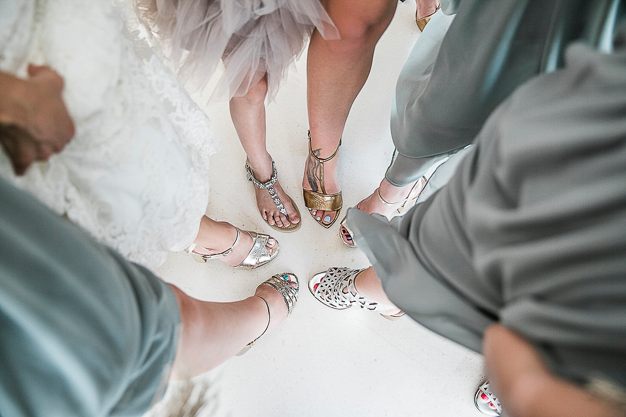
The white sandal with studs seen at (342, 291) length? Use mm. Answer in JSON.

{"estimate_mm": 221}

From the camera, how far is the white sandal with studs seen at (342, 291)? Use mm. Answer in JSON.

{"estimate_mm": 912}

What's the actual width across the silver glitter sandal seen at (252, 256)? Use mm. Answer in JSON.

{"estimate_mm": 101}

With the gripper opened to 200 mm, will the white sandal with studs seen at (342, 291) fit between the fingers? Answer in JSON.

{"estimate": true}

